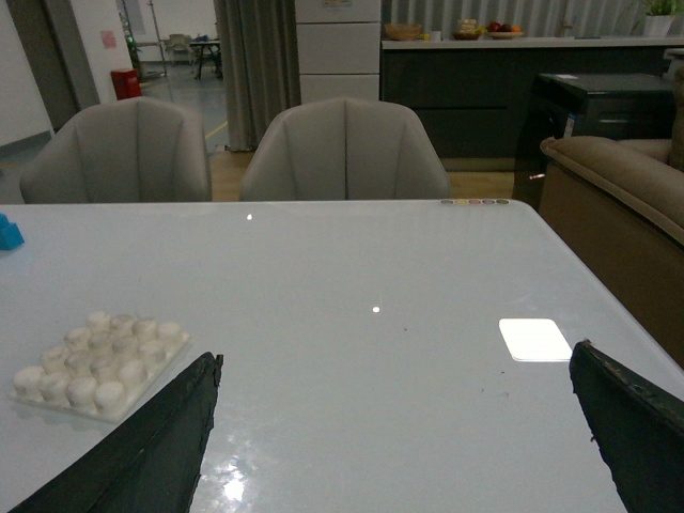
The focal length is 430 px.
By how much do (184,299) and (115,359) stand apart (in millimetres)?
156

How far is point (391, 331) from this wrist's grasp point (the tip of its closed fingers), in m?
0.431

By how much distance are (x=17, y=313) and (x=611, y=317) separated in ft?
2.563

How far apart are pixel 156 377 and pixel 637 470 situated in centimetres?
45.6

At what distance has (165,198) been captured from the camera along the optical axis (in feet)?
3.404

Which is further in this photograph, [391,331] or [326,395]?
[391,331]

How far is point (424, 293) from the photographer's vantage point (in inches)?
23.42

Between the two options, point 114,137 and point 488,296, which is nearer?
point 488,296

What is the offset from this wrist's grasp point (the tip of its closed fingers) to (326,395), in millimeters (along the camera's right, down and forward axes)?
(-24, 115, 333)

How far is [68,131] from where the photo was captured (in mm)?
1043

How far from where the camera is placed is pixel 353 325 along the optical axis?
53.5 cm

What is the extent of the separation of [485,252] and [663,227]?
657 mm

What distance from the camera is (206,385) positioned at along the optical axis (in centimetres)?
9.3

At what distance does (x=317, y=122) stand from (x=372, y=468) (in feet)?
2.656

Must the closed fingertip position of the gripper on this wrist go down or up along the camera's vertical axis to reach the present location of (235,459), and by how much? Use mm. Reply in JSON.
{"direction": "down", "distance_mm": 151}

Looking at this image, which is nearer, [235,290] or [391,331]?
[391,331]

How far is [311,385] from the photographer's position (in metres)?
0.447

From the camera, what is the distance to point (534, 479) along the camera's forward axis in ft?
1.157

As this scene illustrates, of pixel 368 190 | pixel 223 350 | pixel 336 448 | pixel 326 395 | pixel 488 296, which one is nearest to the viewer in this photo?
pixel 336 448

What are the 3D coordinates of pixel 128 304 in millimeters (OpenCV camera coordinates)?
(-294, 58, 581)

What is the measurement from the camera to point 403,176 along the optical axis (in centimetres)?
97.0

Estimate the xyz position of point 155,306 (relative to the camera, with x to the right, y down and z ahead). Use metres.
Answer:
(-0.254, 0.061, 0.575)

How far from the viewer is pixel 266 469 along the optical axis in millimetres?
363

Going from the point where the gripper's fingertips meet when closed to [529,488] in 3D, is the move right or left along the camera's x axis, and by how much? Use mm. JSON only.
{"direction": "right", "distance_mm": 145}

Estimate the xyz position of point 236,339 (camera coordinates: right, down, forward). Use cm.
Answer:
(-12.7, 9.4, 51.1)

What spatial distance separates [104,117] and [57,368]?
82.4 cm

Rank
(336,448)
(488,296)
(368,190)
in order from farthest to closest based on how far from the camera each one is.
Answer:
(368,190)
(488,296)
(336,448)
